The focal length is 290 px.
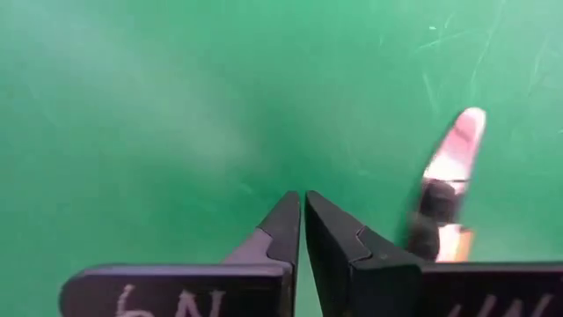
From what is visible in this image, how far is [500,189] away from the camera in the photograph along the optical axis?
0.116 m

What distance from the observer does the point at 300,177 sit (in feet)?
0.384

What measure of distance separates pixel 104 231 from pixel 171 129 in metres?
0.053

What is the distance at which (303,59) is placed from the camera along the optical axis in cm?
11.3

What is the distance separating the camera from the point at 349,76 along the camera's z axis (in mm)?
113

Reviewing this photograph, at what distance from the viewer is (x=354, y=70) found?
11.3 cm

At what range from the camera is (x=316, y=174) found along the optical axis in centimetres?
11.7

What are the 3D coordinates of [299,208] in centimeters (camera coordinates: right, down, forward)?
(0.6, 1.5, 9.0)

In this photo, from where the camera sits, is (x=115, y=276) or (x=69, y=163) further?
(x=69, y=163)

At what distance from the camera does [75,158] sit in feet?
0.390

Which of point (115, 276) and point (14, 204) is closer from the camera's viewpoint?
point (115, 276)

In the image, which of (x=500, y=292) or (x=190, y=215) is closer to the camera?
(x=500, y=292)

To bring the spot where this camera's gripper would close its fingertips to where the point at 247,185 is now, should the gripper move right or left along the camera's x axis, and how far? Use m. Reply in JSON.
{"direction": "left", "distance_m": 0.023}

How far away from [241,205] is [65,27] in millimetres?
102

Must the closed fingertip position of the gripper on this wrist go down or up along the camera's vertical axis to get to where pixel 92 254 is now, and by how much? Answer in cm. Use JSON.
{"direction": "down", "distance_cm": 2.2}

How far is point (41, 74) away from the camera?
11.6cm

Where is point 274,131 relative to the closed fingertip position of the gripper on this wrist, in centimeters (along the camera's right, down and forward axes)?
(-1.3, -3.0, 0.8)

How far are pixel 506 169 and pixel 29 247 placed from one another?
0.668ft

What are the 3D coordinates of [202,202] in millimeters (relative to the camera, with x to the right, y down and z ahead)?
(-32, 18, 120)

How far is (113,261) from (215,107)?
80 mm

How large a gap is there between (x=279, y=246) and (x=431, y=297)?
34 mm

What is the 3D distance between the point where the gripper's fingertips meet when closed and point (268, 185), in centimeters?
1.9

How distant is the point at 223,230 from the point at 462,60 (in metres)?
0.118

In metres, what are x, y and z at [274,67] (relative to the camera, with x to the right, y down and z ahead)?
(-0.002, -0.037, 0.114)

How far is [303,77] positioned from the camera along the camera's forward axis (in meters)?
0.114
